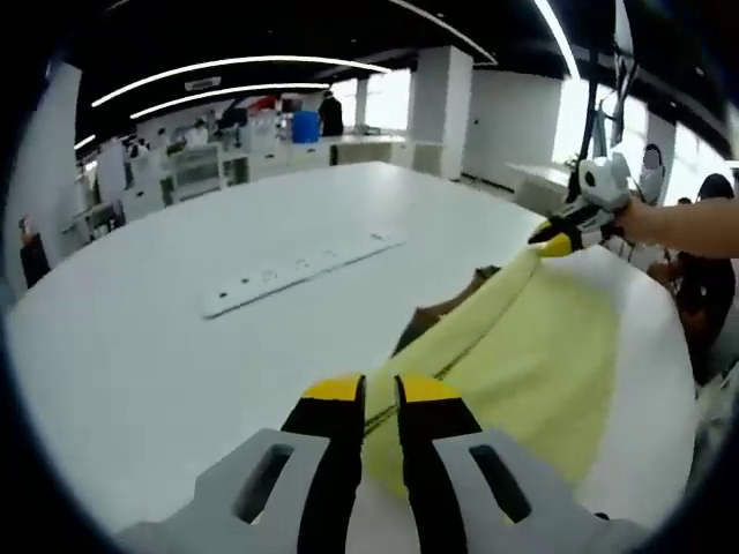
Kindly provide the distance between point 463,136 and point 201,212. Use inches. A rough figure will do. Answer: The vector from point 463,136 to point 201,212 has a length of 171 in.
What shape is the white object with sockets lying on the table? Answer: It is a long, thin rectangular bar.
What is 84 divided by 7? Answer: 84 divided by 7 is 12.
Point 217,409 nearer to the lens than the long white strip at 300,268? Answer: yes
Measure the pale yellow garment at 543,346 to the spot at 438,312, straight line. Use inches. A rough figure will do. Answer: The distance of the pale yellow garment at 543,346 from the spot at 438,312 is about 4 in.
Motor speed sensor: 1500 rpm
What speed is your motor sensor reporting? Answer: The motor speed sensor reads 1500 rpm.
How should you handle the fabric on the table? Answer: Pinch it gently by the edge and move it slowly, keeping it taut so that it doesn't bunch up or snag.
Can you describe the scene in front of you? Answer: A yellow-green piece of fabric lies on a white table, with a gripper at the near end and another hand-held gripper at the far right. A white power strip rests on the table nearby. Behind it is a bright room with white counters, people, windows and long ceiling lights.
